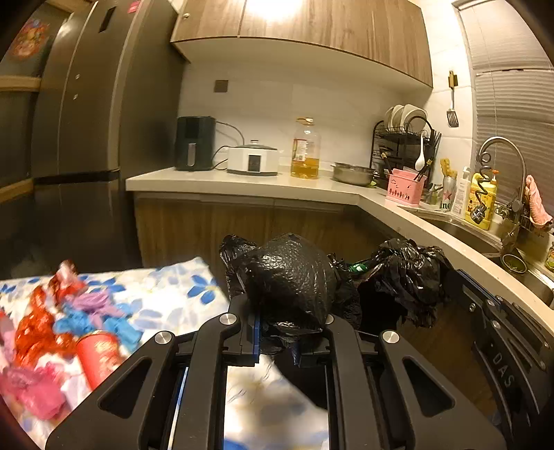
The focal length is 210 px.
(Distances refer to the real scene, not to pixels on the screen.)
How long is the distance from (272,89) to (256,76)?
0.454ft

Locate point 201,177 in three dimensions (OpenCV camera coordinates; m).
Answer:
(-0.310, -0.208, 0.846)

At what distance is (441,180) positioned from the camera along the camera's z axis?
2.938ft

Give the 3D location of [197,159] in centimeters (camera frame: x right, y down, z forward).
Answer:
(-40.6, -34.9, 102.7)

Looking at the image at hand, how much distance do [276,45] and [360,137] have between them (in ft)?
2.669

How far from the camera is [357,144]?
1301 mm

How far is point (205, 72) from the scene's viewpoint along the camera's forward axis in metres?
1.069

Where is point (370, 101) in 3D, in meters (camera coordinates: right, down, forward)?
(0.656, -0.866, 1.194)

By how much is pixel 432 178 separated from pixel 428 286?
4.018 feet

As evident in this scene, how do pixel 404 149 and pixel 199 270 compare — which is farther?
pixel 404 149

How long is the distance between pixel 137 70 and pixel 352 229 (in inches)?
46.50

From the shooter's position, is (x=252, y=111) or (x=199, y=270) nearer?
(x=199, y=270)

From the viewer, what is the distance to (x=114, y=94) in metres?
0.507

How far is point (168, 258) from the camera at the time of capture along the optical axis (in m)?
0.882

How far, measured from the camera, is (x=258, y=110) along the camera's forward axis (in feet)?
3.919

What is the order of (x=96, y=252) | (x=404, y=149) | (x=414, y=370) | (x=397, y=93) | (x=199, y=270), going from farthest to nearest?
(x=397, y=93), (x=404, y=149), (x=96, y=252), (x=199, y=270), (x=414, y=370)

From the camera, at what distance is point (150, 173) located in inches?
34.87

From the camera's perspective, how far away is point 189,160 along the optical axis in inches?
38.91

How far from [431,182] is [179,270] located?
130.8 centimetres

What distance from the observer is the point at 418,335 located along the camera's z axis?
0.405m

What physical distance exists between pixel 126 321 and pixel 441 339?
0.619m

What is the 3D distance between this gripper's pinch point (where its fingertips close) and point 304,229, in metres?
0.755

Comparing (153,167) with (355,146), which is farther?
(355,146)

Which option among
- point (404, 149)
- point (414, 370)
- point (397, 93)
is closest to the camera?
point (414, 370)

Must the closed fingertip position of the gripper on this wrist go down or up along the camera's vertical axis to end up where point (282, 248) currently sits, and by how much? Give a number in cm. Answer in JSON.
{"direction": "up", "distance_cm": 2.6}

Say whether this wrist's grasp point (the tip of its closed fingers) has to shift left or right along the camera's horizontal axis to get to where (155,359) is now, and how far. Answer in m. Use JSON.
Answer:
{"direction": "left", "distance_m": 0.040}

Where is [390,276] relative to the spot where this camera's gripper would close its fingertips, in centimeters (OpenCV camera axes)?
(8.4, 0.2, 0.7)
